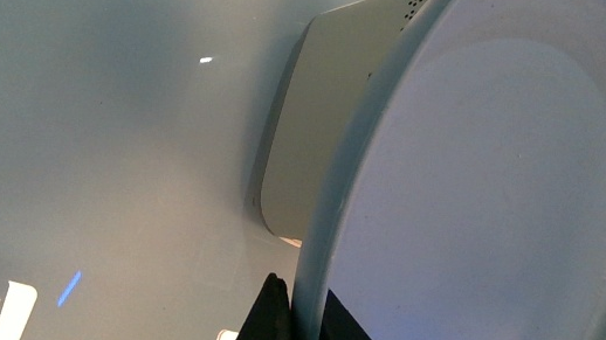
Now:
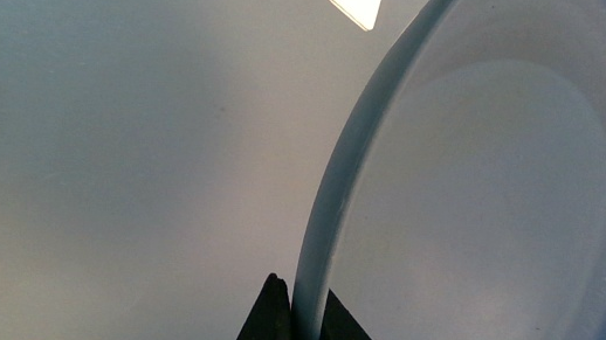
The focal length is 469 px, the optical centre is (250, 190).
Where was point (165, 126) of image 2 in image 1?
out of view
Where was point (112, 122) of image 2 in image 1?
out of view
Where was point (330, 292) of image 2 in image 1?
on the gripper
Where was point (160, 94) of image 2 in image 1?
out of view
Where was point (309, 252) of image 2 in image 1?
on the gripper
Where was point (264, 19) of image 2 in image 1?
out of view
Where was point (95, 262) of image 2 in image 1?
out of view
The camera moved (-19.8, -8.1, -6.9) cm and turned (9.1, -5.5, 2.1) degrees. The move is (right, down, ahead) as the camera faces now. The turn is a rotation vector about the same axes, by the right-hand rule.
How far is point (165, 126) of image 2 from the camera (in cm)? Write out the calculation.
Match in image 1: out of view, so can't triangulate
Depth ≈ 33.2 cm
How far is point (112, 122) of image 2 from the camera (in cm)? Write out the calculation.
Match in image 1: out of view, so can't triangulate
Depth ≈ 31.3 cm
